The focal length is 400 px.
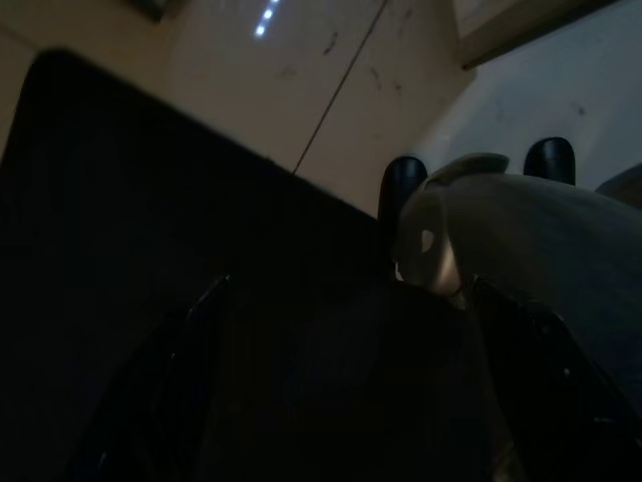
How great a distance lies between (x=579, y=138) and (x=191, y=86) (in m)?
0.550

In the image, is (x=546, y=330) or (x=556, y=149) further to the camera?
(x=556, y=149)

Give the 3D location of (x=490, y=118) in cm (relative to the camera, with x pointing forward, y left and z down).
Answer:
(55.6, -23.6, -17.5)

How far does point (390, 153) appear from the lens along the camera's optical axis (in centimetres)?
57.7

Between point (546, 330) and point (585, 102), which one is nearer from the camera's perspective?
point (546, 330)

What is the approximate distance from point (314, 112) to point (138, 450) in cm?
54.8

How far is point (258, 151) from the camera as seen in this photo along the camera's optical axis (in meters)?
0.575

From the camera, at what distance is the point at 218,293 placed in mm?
101

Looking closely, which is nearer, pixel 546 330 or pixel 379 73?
pixel 546 330

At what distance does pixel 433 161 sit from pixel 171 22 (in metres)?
0.411

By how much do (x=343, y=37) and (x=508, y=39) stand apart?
21.1cm

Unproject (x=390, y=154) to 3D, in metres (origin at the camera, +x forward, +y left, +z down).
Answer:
(0.577, -0.101, -0.130)

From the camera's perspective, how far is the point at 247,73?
558 mm

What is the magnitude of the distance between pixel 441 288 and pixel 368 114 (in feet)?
1.171

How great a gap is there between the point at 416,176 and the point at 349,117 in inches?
4.95

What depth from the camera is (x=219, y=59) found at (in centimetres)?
55.4

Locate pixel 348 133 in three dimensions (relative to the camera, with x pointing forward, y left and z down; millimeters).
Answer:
(573, -40, -159)

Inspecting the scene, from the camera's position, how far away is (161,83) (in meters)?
0.561

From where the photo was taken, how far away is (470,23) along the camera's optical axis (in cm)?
49.4

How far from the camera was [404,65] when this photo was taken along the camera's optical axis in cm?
54.6

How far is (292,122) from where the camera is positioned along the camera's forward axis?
0.572 meters
